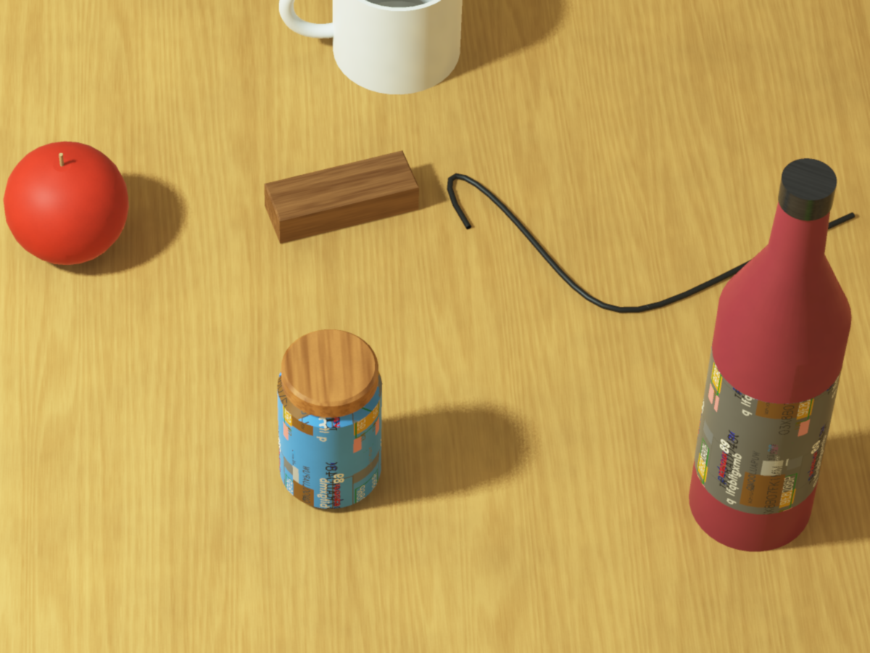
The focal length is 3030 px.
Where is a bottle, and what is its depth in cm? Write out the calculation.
Pixel: (773, 376)
Edge pixels: (712, 344), (842, 365)
Apparent size = sqrt((842 - 712)^2 + (365 - 344)^2) = 132 px
True size: about 7.4 cm
Depth = focal length * true size / apparent size = 3030 * 7.4 / 132 = 169.9 cm
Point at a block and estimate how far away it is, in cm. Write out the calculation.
Pixel: (341, 196)
Edge pixels: (268, 214), (414, 178)
Apparent size = sqrt((414 - 268)^2 + (214 - 178)^2) = 150 px
True size: about 9.9 cm
Depth = focal length * true size / apparent size = 3030 * 9.9 / 150 = 200.0 cm
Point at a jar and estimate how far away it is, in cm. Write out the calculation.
Pixel: (330, 419)
Edge pixels: (278, 419), (380, 419)
Apparent size = 380 - 278 = 102 px
True size: about 6.1 cm
Depth = focal length * true size / apparent size = 3030 * 6.1 / 102 = 181.2 cm
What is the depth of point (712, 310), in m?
1.959
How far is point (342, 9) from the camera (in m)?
2.034
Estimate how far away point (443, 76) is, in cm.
207.6
